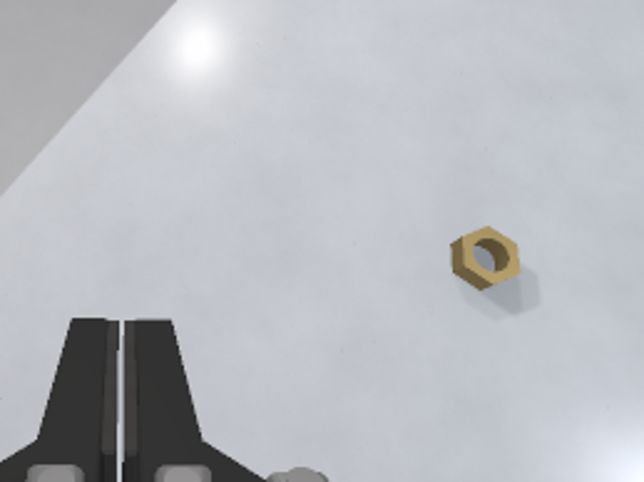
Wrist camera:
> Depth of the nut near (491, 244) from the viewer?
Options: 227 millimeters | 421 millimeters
421 millimeters
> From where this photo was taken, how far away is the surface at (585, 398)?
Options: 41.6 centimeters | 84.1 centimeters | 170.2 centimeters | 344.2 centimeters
41.6 centimeters
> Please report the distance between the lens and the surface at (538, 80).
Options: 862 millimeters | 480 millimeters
480 millimeters
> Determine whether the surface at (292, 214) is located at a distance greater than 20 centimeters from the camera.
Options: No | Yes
Yes
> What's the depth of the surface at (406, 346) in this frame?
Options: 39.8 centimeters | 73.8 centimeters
39.8 centimeters
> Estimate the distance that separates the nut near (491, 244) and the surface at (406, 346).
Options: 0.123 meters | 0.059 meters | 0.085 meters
0.085 meters
